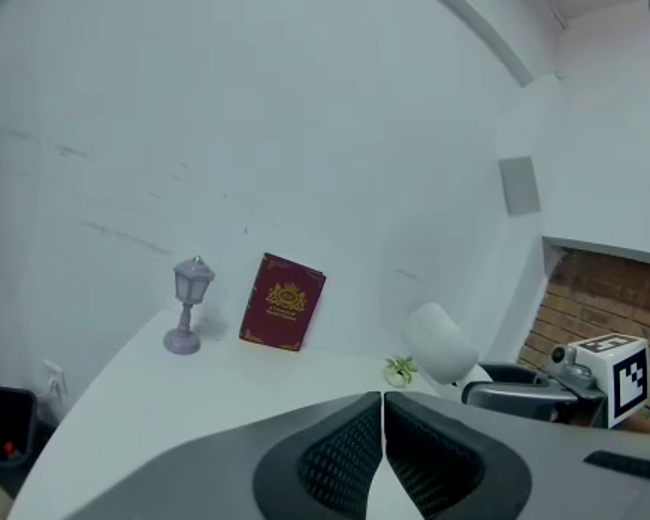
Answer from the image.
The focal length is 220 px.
Q1. how much deeper in the frame is point x=478, y=108 than the fan at pixel x=440, y=342
A1. Approx. 0.484 m.

Q2. how much deeper in the frame is point x=390, y=233 than point x=447, y=332
A2. Approx. 0.483 m.

Q3. how much deeper in the frame is point x=357, y=319 than point x=257, y=408
A3. Approx. 0.303 m.

Q4. how much deeper in the frame is point x=567, y=268 than point x=583, y=338
A4. Approx. 0.141 m.

Q5. Give me the direct distance from point x=478, y=108 to point x=567, y=268.
A5. Approx. 0.716 m.

Q6. Between point x=447, y=332 and the fan at pixel x=440, y=342, how far is it?
A6. Approx. 0.010 m.

